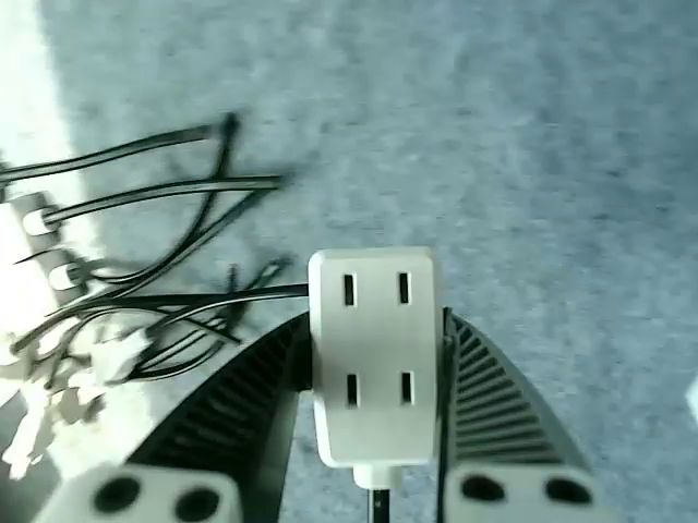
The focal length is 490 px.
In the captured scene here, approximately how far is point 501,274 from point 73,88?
7.99 inches

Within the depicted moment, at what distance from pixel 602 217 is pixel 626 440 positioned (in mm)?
97

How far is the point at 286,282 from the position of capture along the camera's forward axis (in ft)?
0.72

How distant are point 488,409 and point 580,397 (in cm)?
13.0

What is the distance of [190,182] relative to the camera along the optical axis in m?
0.22

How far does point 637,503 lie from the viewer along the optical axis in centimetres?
21.2

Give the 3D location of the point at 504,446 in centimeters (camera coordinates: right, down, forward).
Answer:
(2.6, 3.1, 8.4)

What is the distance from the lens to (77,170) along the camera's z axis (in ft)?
0.77

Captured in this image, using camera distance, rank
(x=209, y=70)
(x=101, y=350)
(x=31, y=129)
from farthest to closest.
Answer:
(x=101, y=350)
(x=31, y=129)
(x=209, y=70)

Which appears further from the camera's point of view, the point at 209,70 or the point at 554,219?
the point at 209,70

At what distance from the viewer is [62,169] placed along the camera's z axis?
0.775ft

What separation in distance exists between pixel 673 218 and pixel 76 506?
0.599 feet

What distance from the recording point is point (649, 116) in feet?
0.52

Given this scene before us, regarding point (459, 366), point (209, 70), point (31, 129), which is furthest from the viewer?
point (31, 129)

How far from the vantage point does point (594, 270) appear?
0.18 metres

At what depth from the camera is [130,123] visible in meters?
0.22

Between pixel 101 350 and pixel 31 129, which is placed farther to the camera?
pixel 101 350

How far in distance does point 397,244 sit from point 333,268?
86mm

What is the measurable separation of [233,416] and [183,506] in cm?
2.2

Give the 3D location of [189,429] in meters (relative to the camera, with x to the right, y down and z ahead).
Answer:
(-0.029, 0.030, 0.089)

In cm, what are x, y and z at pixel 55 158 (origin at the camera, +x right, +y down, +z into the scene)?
(-14.2, -5.0, 23.8)

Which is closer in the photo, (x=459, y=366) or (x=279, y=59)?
(x=459, y=366)

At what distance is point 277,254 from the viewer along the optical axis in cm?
21.7
